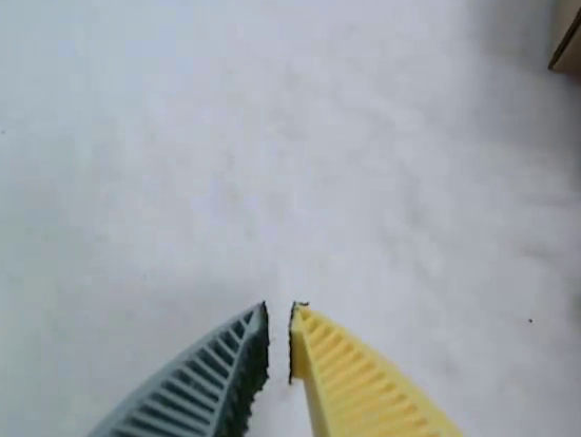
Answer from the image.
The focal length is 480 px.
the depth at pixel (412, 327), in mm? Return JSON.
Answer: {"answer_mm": 159}
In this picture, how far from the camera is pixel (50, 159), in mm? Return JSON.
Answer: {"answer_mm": 203}
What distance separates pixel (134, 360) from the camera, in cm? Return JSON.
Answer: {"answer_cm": 16.9}
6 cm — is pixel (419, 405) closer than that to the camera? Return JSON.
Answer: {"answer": false}
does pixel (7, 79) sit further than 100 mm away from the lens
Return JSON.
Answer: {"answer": true}
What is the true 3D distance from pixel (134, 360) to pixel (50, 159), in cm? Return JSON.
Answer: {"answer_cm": 9.4}
